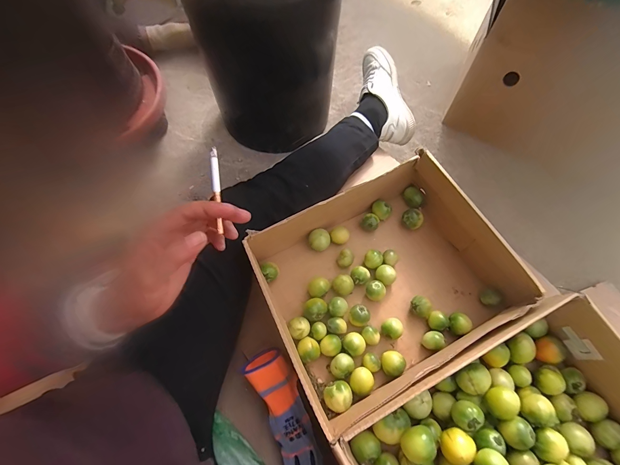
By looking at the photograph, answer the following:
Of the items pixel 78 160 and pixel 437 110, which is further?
pixel 437 110

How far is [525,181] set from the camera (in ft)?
2.281

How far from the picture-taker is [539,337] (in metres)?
0.446

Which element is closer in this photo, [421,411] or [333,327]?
[421,411]

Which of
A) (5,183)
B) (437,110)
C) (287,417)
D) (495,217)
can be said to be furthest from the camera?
(437,110)

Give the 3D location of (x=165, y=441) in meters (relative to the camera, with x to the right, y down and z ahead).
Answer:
(-0.137, 0.200, 0.300)

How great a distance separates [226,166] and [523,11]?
63.7cm

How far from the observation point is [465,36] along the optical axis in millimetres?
951

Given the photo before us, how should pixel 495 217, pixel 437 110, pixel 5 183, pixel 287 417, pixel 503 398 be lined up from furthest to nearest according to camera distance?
pixel 437 110 > pixel 495 217 > pixel 5 183 > pixel 287 417 > pixel 503 398

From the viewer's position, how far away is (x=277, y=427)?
1.415 feet

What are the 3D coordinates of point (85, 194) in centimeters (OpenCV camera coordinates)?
(-47.2, -8.0, 68.1)

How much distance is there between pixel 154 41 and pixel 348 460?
0.979 meters

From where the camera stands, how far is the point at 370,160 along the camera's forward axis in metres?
0.642

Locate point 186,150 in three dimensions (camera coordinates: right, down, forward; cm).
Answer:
(-28.8, -19.3, 75.5)

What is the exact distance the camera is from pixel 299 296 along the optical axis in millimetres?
523

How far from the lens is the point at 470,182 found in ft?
2.413

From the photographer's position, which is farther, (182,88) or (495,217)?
(182,88)

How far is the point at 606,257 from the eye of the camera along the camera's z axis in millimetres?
638

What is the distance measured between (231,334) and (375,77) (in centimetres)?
57.4

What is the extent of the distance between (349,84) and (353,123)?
314mm

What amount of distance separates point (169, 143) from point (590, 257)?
3.177 ft

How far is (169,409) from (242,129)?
1.880 feet

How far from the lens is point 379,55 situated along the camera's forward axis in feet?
2.199
